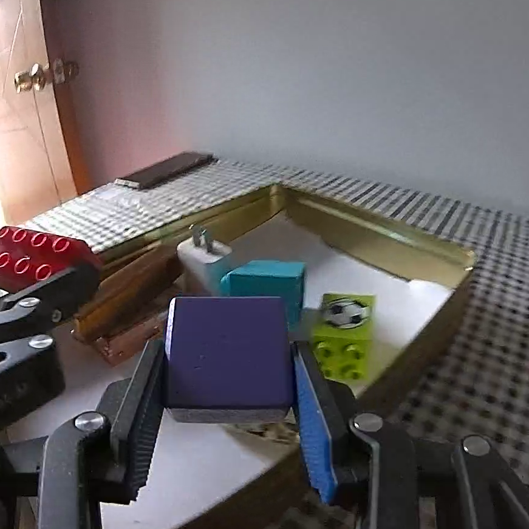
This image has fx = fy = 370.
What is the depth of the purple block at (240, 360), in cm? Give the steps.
Actual span ≈ 3.8 cm
Endpoints: (164, 359), (292, 361)
Span in pixels = √((292 − 164)² + (361 − 359)²) = 128 px
Distance = focal length × actual span ÷ span in pixels = 370 × 3.8 ÷ 128 = 11.0 cm
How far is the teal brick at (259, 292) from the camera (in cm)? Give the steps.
Actual span ≈ 4.6 cm
Endpoints: (219, 289), (303, 296)
Span in pixels = √((303 − 219)² + (296 − 289)²) = 84 px
Distance = focal length × actual span ÷ span in pixels = 370 × 4.6 ÷ 84 = 20.3 cm
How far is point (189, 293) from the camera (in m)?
0.253
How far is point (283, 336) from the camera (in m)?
0.112
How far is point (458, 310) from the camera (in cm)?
19.0
